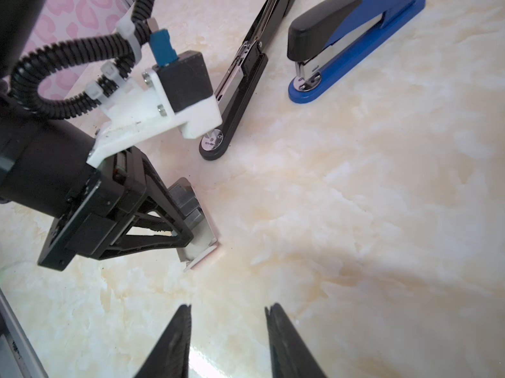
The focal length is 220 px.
For alignment with the blue stapler, what lateral step should the arm take?
(A) right by 102 mm
(B) left by 102 mm

A

Compute the depth of the blue stapler in camera coordinates.
(A) 118 mm
(B) 307 mm
(C) 190 mm

C

